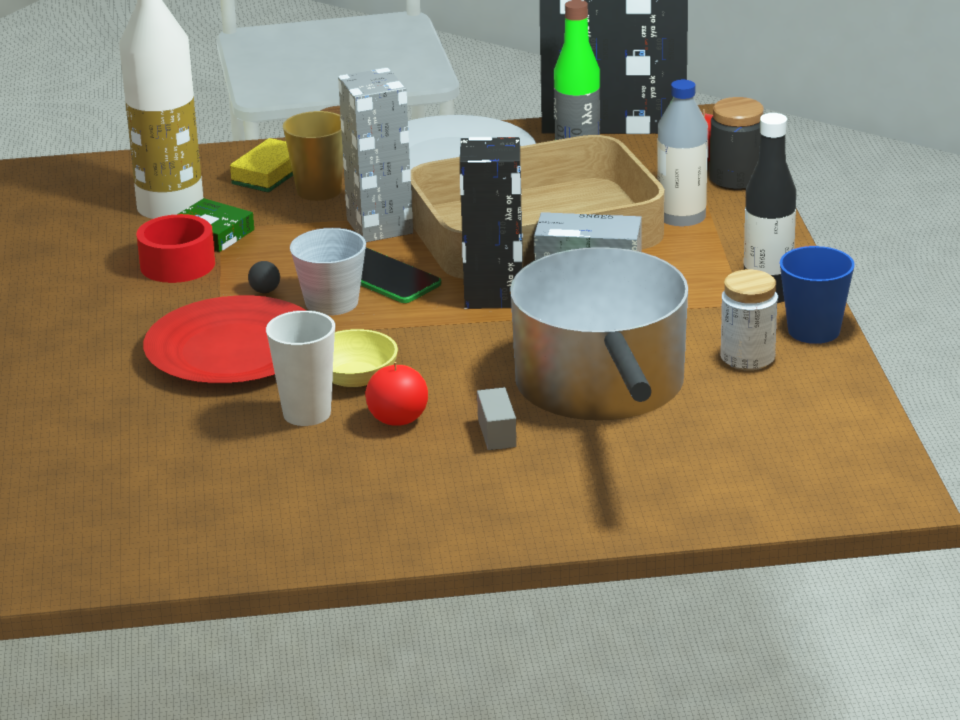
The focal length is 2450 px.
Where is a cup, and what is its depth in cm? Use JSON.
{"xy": [303, 364], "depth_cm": 268.9}
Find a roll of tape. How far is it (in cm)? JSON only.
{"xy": [175, 248], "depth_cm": 301.9}
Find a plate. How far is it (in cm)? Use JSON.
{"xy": [216, 339], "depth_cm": 290.6}
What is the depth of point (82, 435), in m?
2.73
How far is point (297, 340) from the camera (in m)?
2.75
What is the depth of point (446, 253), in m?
3.03
